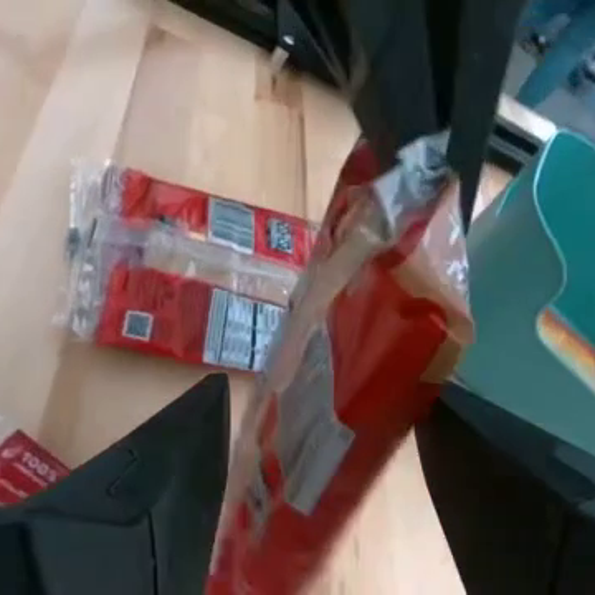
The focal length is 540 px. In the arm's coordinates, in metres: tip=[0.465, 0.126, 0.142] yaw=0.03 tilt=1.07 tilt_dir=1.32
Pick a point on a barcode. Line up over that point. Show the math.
Barcode: pixel (232, 217)
Going straight down, the gripper lands at: (331, 390)
Error right in the picture ≈ 0.022 m, after correcting for the viewing angle (in raw pixels, the point is left of the landing spot)
Error up in the picture ≈ 0.177 m
Picture right, in the arm's axes = (cos(yaw), sin(yaw)) = (cos(0.03), sin(0.03)) = (1.000, 0.030)
Picture up, in the arm's axes = (-sin(yaw), cos(yaw)) = (-0.030, 1.000)
Move = error right × picture right + error up × picture up = 0.022 × (1.000, 0.030) + 0.177 × (-0.030, 1.000) = (0.017, 0.178) m
Goal = tip + move = (0.465, 0.126) + (0.017, 0.178) = (0.482, 0.304) m
Distance to move = √(0.017² + 0.178²) = 0.179 m
Lined up to begin with (within 0.02 m)? 0.179 ≥ 0.02, so no
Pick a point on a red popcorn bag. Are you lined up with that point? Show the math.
Red popcorn bag: pixel (187, 258)
Going straight down, the gripper lands at: (331, 390)
Error right in the picture ≈ 0.000 m
Error up in the picture ≈ 0.139 m
Picture right, in the arm's axes = (cos(yaw), sin(yaw)) = (cos(0.03), sin(0.03)) = (1.000, 0.030)
Picture up, in the arm's axes = (-sin(yaw), cos(yaw)) = (-0.030, 1.000)
Move = error right × picture right + error up × picture up = 0.000 × (1.000, 0.030) + 0.139 × (-0.030, 1.000) = (-0.004, 0.139) m
Goal = tip + move = (0.465, 0.126) + (-0.004, 0.139) = (0.461, 0.265) m
Distance to move = √((-0.004)² + 0.139²) = 0.139 m
Lined up (within 0.02 m)? 0.139 ≥ 0.02, so no
